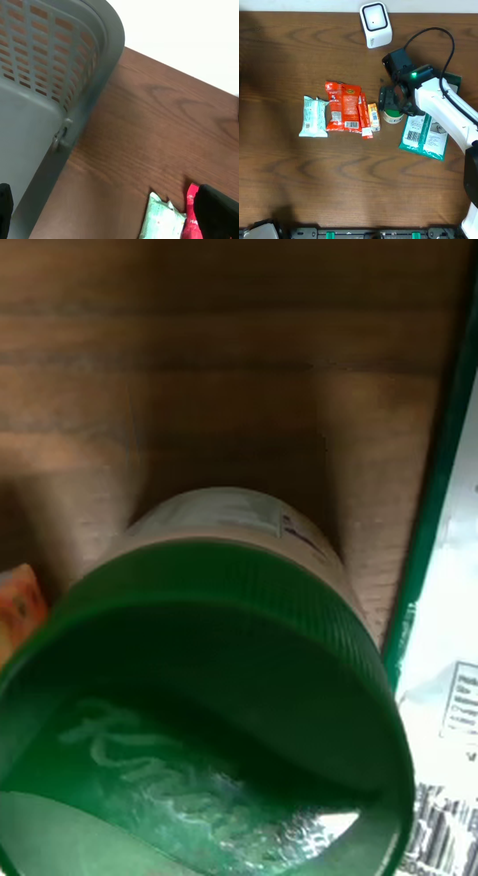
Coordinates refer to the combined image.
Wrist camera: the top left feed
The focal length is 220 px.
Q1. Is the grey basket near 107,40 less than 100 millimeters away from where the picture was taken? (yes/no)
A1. No.

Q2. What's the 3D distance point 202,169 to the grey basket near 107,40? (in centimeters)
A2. 40.0 centimeters.

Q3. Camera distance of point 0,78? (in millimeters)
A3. 444 millimeters.

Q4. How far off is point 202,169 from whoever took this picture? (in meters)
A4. 0.507 meters.

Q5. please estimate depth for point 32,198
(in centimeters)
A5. 15.4 centimeters.

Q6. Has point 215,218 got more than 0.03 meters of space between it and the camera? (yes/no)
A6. Yes.

